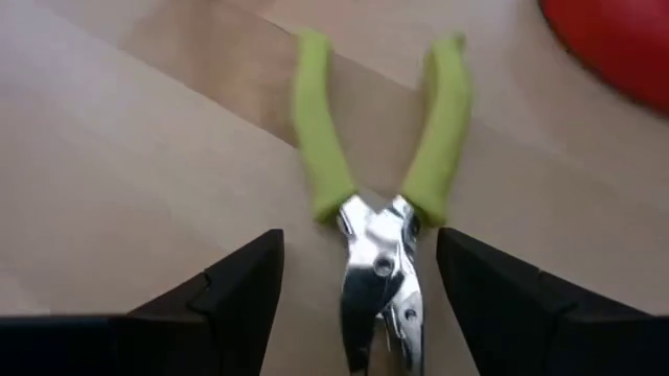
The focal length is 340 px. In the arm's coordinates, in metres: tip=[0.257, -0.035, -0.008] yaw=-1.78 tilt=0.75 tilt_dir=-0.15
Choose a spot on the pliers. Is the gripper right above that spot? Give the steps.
Pliers: at (382, 294)
Spot straight below the gripper: (365, 242)
Offset right in the image ≈ 0.004 m
Offset up in the image ≈ -0.017 m
Image right, in the arm's axes = (cos(yaw), sin(yaw)) = (cos(-1.78), sin(-1.78)) = (-0.208, -0.978)
Image up, in the arm's axes = (-sin(yaw), cos(yaw)) = (0.978, -0.208)
Move = offset right * image right + offset up * image up = 0.004 * (-0.208, -0.978) + (-0.017) * (0.978, -0.208) = (-0.017, 0.000) m
New position = tip + move = (0.257, -0.035) + (-0.017, 0.000) = (0.240, -0.035) m
Length of the move = sqrt((-0.017)^2 + 0.000^2) = 0.017 m
Lined up (within 0.02 m)? 0.017 < 0.02, so yes
